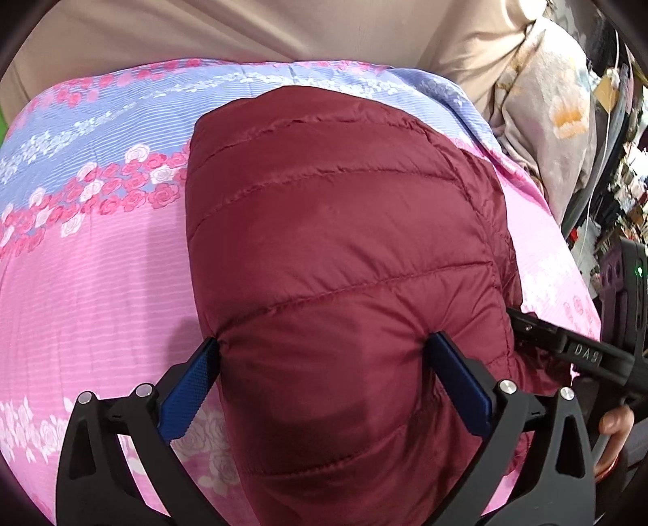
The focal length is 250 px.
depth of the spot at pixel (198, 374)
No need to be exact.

8cm.

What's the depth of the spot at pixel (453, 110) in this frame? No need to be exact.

43cm.

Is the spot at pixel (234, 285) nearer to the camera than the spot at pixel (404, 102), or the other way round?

The spot at pixel (234, 285).

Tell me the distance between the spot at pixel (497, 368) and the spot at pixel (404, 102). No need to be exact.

49cm.

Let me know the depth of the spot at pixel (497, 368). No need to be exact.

12cm.

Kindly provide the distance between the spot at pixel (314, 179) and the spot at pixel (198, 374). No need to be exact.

10cm.

